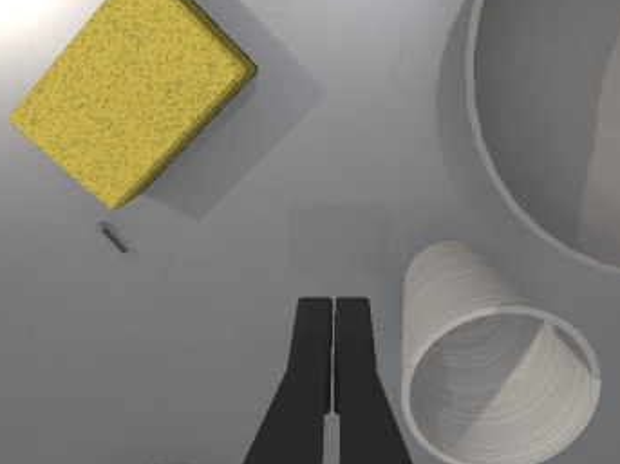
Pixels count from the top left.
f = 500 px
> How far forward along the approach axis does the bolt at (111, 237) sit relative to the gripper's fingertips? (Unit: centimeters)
14.2 cm.
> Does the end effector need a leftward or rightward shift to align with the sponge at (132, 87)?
Left.
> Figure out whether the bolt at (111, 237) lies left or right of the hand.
Left.
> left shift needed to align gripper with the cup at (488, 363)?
No.
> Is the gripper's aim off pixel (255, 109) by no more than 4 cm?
No.
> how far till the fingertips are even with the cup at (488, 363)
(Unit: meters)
0.102 m.
